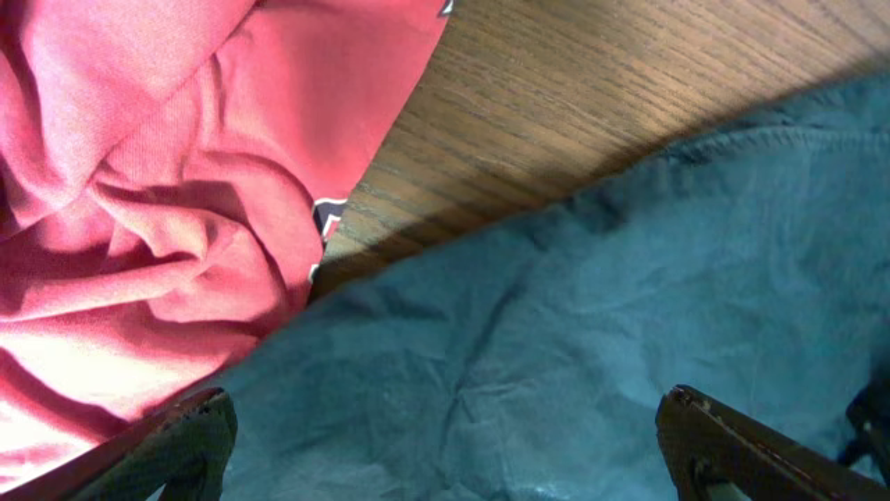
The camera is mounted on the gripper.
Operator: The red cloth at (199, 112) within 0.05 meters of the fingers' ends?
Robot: no
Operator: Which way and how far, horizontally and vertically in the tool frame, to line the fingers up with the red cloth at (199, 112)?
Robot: left 0.085 meters, up 0.047 meters
